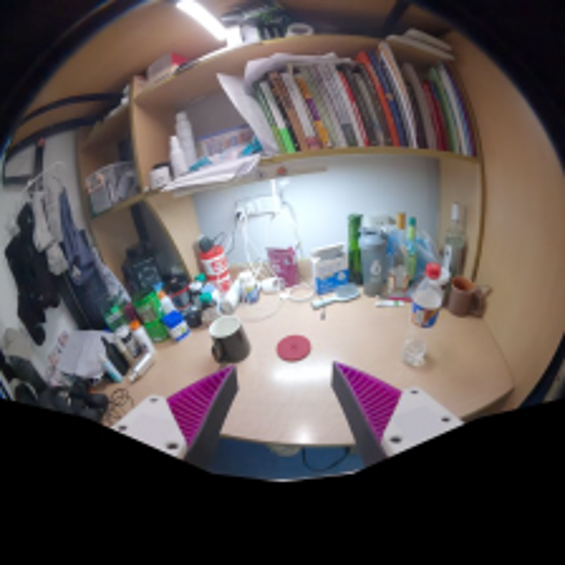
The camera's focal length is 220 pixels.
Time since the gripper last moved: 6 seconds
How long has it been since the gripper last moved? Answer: 6 seconds
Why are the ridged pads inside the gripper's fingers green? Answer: They aren't green; they're purple-pink.
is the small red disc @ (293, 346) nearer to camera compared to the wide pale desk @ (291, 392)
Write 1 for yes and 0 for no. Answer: 0
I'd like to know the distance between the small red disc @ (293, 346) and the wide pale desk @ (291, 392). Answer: 143 millimeters
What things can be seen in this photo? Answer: A wooden desk with cups, bottles and a coaster, a shelf of books above it, and clothes hanging on the left.
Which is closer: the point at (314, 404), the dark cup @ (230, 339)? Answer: the point at (314, 404)
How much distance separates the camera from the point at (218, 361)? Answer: 533 millimeters
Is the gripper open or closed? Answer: It is open.
